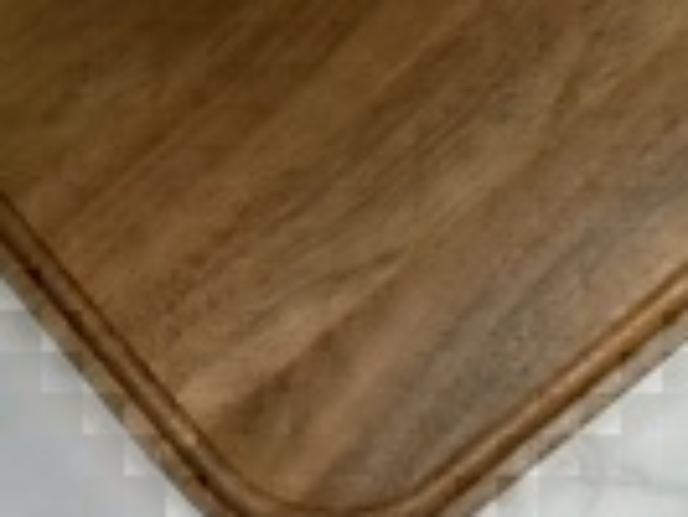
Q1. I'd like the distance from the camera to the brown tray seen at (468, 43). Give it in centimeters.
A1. Depth: 44.6 cm.

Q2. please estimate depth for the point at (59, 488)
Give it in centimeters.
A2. About 46.8 cm.

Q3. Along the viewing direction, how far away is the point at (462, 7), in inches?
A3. The depth is 17.6 in.

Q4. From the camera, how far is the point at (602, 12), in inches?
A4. About 17.5 in.

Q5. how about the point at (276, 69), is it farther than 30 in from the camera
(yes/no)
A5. no

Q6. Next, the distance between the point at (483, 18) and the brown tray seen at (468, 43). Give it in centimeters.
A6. Roughly 0.9 cm.

